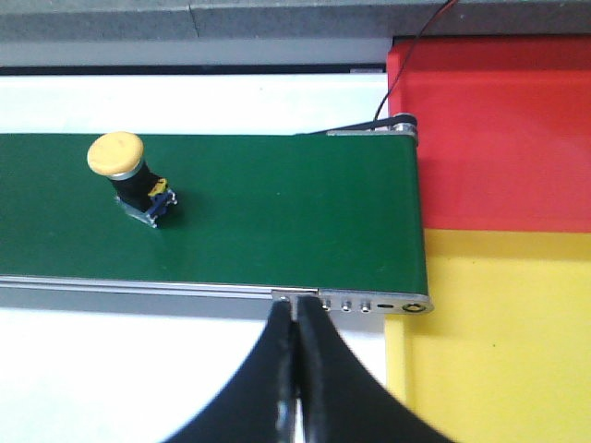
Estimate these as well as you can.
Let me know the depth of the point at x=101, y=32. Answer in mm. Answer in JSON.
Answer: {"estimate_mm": 525}
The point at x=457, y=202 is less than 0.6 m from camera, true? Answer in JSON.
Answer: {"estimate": true}
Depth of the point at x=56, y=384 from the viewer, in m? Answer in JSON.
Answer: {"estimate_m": 0.372}
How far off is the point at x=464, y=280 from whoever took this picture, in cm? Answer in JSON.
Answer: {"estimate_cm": 38.8}
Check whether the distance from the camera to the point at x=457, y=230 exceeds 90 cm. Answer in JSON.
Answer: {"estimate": false}
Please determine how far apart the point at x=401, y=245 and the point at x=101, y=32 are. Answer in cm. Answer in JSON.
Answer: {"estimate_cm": 42.1}
